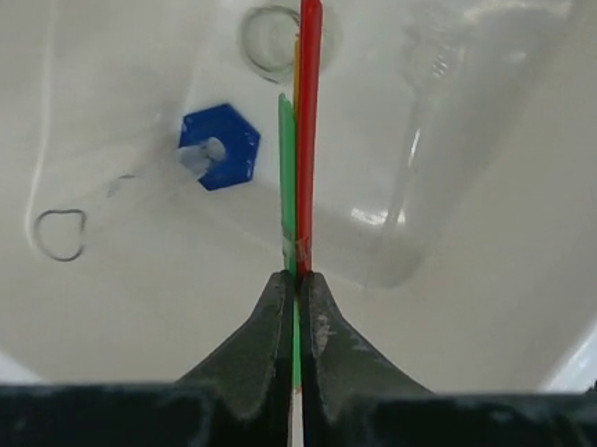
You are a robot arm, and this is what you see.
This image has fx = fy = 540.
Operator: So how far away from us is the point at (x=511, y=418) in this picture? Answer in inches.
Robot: approximately 1.3 inches
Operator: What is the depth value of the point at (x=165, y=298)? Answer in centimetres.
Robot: approximately 28.2 centimetres
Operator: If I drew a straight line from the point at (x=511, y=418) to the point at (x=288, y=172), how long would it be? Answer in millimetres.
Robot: approximately 111 millimetres
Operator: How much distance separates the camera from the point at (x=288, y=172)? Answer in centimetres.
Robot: approximately 14.0 centimetres
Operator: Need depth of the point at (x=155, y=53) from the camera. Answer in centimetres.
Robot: approximately 28.3 centimetres
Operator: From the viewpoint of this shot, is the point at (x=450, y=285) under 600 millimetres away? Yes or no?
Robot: yes
